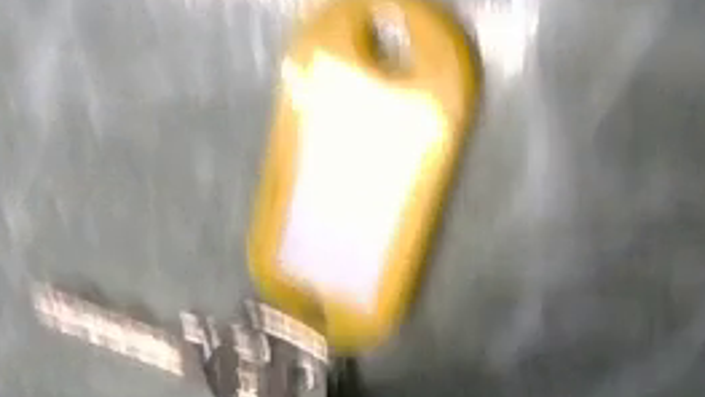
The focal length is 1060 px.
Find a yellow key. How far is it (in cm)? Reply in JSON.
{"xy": [384, 73], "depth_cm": 11.8}
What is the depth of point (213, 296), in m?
0.148
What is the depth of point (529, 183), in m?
0.119
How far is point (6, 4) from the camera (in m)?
0.134
